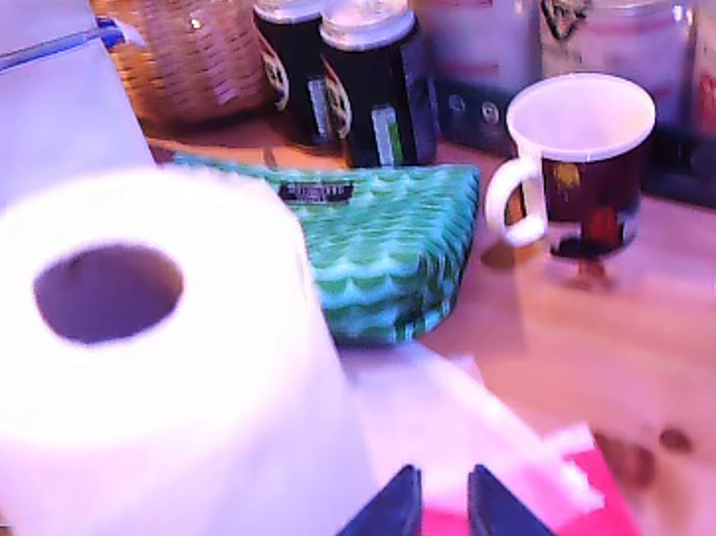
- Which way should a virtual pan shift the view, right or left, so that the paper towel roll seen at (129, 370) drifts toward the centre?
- Left.
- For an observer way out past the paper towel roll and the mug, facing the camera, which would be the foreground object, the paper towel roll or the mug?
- The mug.
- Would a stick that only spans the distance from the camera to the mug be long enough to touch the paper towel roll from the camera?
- Yes.
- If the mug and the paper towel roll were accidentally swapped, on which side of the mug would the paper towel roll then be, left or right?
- Right.
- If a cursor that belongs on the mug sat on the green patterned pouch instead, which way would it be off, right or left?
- Left.
